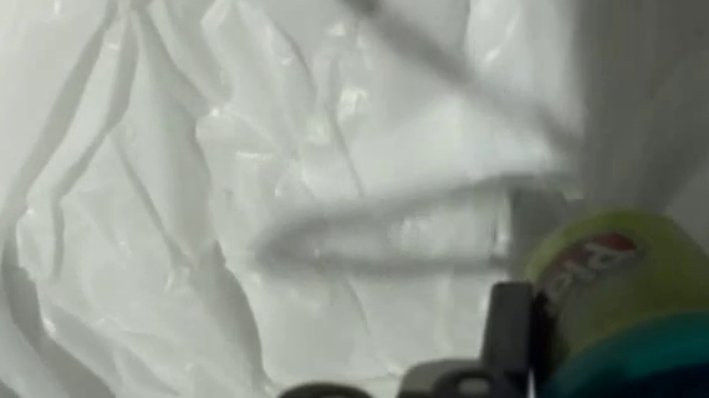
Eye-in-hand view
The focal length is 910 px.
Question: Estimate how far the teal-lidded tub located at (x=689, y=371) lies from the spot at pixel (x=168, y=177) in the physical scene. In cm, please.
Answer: 14.5 cm

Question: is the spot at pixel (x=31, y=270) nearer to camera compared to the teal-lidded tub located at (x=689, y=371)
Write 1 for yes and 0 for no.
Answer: 0

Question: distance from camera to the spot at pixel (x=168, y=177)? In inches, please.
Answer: 9.0 in

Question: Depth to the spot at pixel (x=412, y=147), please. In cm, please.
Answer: 22.1 cm

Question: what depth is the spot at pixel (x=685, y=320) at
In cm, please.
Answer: 12.0 cm

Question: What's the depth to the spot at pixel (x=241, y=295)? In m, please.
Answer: 0.243 m

